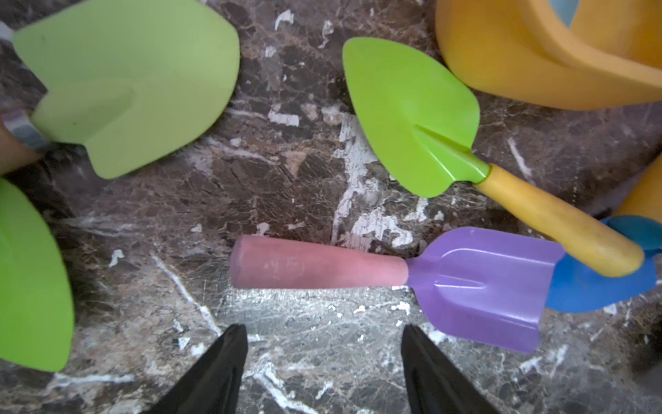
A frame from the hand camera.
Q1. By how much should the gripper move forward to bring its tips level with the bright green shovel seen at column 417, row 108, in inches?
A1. 3.5

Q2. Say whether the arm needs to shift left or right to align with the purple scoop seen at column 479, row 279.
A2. right

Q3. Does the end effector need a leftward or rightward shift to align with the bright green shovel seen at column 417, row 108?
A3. right

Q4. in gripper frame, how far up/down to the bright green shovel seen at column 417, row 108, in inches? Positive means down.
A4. -2.9

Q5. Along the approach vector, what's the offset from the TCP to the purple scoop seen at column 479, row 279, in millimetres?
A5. 55

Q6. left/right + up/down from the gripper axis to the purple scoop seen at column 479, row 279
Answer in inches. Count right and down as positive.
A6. [4.1, 0.9]

